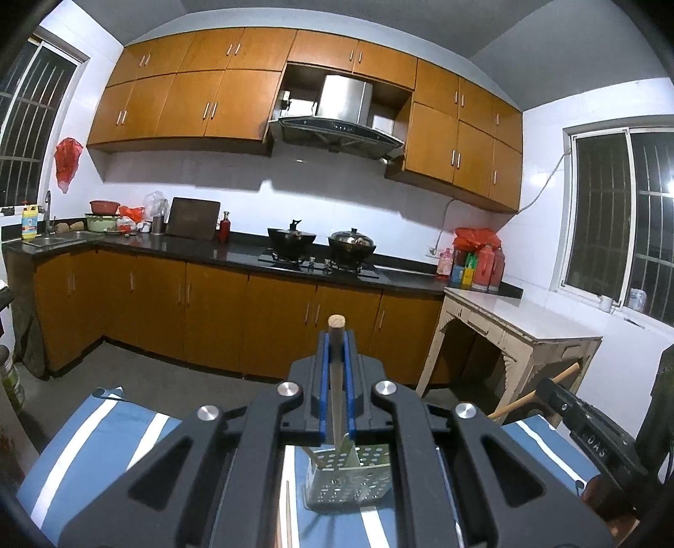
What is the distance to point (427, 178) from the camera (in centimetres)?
162.7

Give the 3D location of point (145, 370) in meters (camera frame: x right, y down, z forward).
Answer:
(-1.232, 0.612, 1.245)

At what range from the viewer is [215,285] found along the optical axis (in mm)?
1333

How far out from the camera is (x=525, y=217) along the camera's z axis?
1.65 metres

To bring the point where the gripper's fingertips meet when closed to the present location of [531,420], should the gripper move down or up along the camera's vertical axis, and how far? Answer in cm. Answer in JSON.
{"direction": "down", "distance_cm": 41.1}

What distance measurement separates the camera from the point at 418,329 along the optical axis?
5.126 feet

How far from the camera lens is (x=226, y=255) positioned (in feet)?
4.63

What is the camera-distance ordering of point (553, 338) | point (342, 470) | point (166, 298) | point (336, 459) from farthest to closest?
point (166, 298) → point (553, 338) → point (336, 459) → point (342, 470)

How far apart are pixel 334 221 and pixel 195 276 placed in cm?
107.0

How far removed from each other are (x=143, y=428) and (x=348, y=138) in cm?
166.8

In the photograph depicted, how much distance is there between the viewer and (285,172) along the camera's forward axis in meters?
1.79

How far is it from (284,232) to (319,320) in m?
0.55

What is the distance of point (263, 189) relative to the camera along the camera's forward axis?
1.79m

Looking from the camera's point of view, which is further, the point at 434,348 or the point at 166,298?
the point at 434,348

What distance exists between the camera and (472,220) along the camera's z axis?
81.32 inches

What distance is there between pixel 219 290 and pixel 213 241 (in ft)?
1.87

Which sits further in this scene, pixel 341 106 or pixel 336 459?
pixel 341 106

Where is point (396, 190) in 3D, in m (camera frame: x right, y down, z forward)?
(0.473, -0.669, 1.929)

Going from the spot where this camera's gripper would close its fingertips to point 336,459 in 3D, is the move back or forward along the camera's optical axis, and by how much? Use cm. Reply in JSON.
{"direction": "forward", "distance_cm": 17.5}

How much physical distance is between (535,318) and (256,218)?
1.91 metres

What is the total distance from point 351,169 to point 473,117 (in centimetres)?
107.7

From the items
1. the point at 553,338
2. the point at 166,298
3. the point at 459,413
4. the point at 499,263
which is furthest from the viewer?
the point at 499,263

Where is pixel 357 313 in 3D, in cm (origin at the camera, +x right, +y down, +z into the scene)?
(12.0, 22.3, 148.3)

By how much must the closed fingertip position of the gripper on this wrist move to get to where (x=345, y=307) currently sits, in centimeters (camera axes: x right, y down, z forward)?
(5.2, 14.8, 133.3)

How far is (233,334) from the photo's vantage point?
1.42 metres

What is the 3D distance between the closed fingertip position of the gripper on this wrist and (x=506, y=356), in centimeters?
108.4

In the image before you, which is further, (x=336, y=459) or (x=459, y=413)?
(x=336, y=459)
